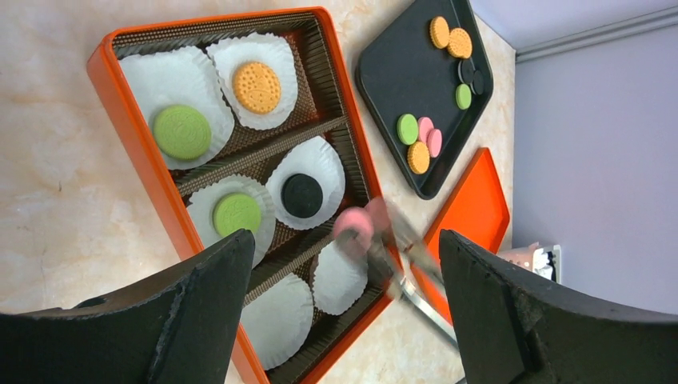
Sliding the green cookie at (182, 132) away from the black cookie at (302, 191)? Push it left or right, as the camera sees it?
left
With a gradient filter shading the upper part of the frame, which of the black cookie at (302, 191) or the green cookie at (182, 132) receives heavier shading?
the green cookie
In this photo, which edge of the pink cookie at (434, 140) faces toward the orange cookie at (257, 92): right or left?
left
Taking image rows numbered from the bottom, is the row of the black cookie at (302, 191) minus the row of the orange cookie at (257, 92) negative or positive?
negative
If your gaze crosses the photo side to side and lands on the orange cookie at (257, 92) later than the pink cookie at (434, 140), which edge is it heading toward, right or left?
left
